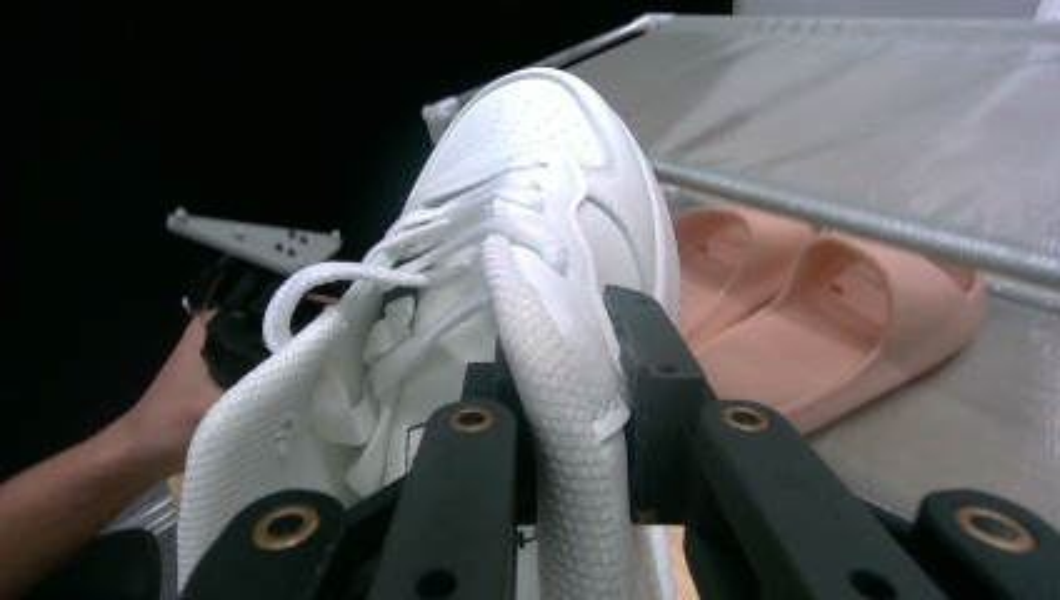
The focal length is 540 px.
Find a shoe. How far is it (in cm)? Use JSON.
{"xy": [888, 331], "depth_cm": 33.3}
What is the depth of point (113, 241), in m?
0.731
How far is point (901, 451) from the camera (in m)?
0.324
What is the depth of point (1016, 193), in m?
0.208
